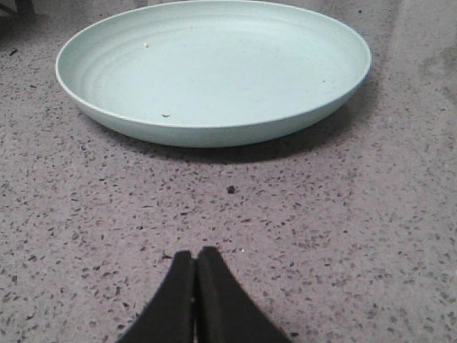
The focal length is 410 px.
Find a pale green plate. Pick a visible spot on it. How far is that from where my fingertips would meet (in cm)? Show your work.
Where the fingertips would meet: at (201, 279), depth ≈ 11.7 cm
Pale green plate: at (214, 68), depth ≈ 30.2 cm
Forward = object depth - fingertip depth = 30.2 - 11.7 = 18.5 cm
Right of the fingertips ≈ 1.0 cm
Down from the fingertips ≈ -10.5 cm
Straight-line distance = sqrt(forward^2 + right^2 + down^2) = sqrt(18.5^2 + 1.0^2 + (-10.5)^2) = 21.3 cm
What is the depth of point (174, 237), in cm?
18.0
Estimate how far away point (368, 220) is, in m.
0.18
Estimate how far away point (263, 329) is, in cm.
7.5
